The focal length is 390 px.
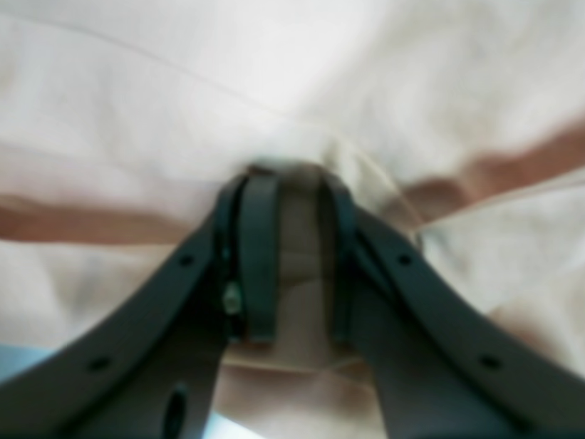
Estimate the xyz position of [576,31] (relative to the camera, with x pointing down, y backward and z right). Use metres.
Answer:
(-0.051, -0.106, 0.078)

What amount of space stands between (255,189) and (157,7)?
6.3 centimetres

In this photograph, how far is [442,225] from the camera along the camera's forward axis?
11.1cm

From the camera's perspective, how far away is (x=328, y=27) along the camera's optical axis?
111 millimetres

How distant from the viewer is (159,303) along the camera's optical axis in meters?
0.07

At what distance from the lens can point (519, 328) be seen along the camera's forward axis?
0.372ft

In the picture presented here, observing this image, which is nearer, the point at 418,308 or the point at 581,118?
the point at 418,308

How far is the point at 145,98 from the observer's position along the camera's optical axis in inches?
4.62

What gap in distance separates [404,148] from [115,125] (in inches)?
3.37

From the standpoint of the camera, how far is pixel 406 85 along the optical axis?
0.11m

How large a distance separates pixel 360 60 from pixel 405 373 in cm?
8.4

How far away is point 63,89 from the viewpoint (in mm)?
118

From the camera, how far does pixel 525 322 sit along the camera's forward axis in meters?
0.11

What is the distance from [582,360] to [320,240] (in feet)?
0.28

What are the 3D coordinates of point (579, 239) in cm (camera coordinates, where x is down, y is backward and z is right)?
(0.6, -10.9, 8.1)

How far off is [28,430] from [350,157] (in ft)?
0.31

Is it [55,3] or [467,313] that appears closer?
[467,313]

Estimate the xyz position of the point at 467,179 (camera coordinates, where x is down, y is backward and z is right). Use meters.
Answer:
(-0.011, -0.113, 0.051)

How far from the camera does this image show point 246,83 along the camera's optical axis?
116 mm

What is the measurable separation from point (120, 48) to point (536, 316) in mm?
147

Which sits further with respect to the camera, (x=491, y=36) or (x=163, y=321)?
(x=491, y=36)
